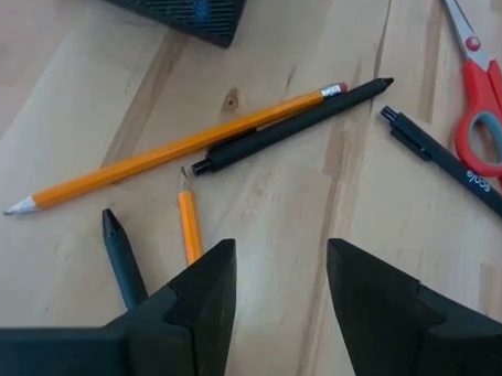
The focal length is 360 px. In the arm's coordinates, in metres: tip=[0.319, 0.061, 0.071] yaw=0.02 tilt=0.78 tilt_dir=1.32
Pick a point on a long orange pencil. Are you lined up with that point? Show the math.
Long orange pencil: at (171, 151)
Going straight down, the gripper lands at: (237, 285)
Error right in the image ≈ -0.036 m
Error up in the image ≈ 0.060 m
Image right, in the arm's axes = (cos(yaw), sin(yaw)) = (cos(0.02), sin(0.02)) = (1.000, 0.020)
Image up, in the arm's axes = (-sin(yaw), cos(yaw)) = (-0.020, 1.000)
Move = error right * image right + error up * image up = -0.036 * (1.000, 0.020) + 0.060 * (-0.020, 1.000) = (-0.037, 0.059) m
Goal = tip + move = (0.319, 0.061) + (-0.037, 0.059) = (0.282, 0.120) m
Distance to move = sqrt((-0.037)^2 + 0.059^2) = 0.070 m
Lined up (within 0.02 m)? 0.070 >= 0.02, so no
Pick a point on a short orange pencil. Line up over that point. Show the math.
Short orange pencil: at (189, 224)
Going straight down, the gripper lands at: (237, 285)
Error right in the image ≈ -0.024 m
Error up in the image ≈ 0.025 m
Image right, in the arm's axes = (cos(yaw), sin(yaw)) = (cos(0.02), sin(0.02)) = (1.000, 0.020)
Image up, in the arm's axes = (-sin(yaw), cos(yaw)) = (-0.020, 1.000)
Move = error right * image right + error up * image up = -0.024 * (1.000, 0.020) + 0.025 * (-0.020, 1.000) = (-0.025, 0.025) m
Goal = tip + move = (0.319, 0.061) + (-0.025, 0.025) = (0.294, 0.086) m
Distance to move = sqrt((-0.025)^2 + 0.025^2) = 0.035 m
Lined up already (within 0.02 m)? 0.035 >= 0.02, so no
